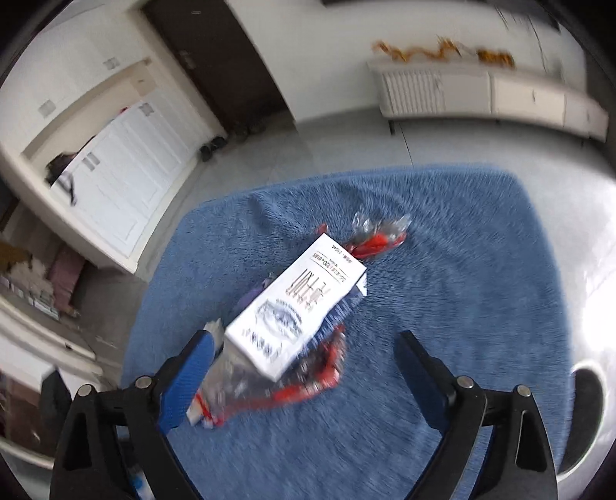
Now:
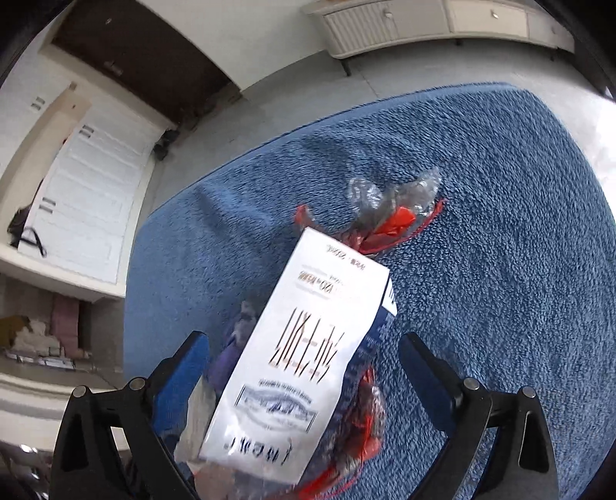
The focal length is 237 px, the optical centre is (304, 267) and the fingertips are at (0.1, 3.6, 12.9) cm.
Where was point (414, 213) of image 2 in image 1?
[387, 239]
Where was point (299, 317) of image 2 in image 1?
[307, 273]
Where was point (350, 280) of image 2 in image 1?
[340, 265]
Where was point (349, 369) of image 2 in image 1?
[328, 315]
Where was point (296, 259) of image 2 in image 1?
[313, 247]
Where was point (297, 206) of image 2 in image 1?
[321, 224]
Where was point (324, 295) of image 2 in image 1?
[324, 267]
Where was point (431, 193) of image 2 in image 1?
[400, 229]
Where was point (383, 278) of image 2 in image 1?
[361, 270]
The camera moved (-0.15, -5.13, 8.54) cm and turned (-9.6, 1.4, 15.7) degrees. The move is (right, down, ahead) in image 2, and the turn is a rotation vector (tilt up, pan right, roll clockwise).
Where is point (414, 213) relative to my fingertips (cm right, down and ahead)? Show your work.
Match in image 1: (387, 239)
Lens distortion: too large to triangulate
Depth ≈ 11.9 cm
Right of the camera ≈ 6.1 cm
Down from the camera ≈ -3.0 cm
Offset = (right, down, depth) − fingertips = (6.1, -3.0, 11.9) − (0.1, 3.6, 12.9) = (6.0, -6.6, -1.0) cm
Would closing now pinch that exact spot? no
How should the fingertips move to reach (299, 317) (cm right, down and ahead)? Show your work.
Match in image 1: (307, 273)
Lens distortion: small
With the camera's turn undone = (307, 273) rotated by (9.6, -1.4, -15.7) degrees = (297, 233)
Parallax in y = 233 − 317 = -84 px
Pixels from centre = 233 − 267 = -34 px
Depth = (focal length × move down − pixels from centre × move ahead) ÷ parallax = (237 × (-5.13) − (-34) × 8.54) ÷ (-84) = (-1215.81 − (-290.36)) ÷ (-84) = -925.45 ÷ (-84) = 11.0 cm
Right of the camera = (x − centre x) × depth ÷ focal length = (299 − 304) × 11.0 ÷ 237 = -0.2 cm
Down from the camera = (y − centre y) × depth ÷ focal length = (317 − 267) × 11.0 ÷ 237 = 2.3 cm
Offset = (right, down, depth) − fingertips = (-0.2, 2.3, 11.0) − (0.1, 3.6, 12.9) = (-0.3, -1.3, -1.9) cm
Would closing now pinch that exact spot? maybe
